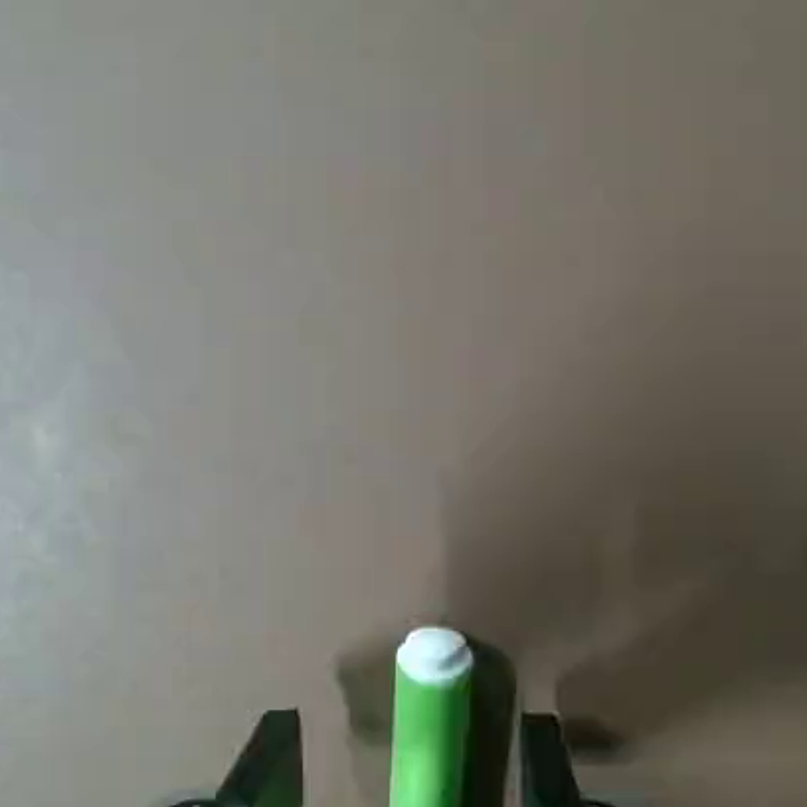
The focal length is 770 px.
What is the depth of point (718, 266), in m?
0.130
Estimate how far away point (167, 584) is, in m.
0.160
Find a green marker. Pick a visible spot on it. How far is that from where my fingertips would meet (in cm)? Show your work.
Where the fingertips would meet: at (413, 744), depth ~ 15.6 cm
Green marker: at (434, 659), depth ~ 14.5 cm
Forward = object depth - fingertip depth = 14.5 - 15.6 = -1.1 cm
Right of the fingertips ~ 0.4 cm
Down from the fingertips ~ -2.0 cm
Straight-line distance = sqrt(forward**2 + right**2 + down**2) = sqrt((-1.1)**2 + 0.4**2 + (-2.0)**2) = 2.3 cm
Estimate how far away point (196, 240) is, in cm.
13.7
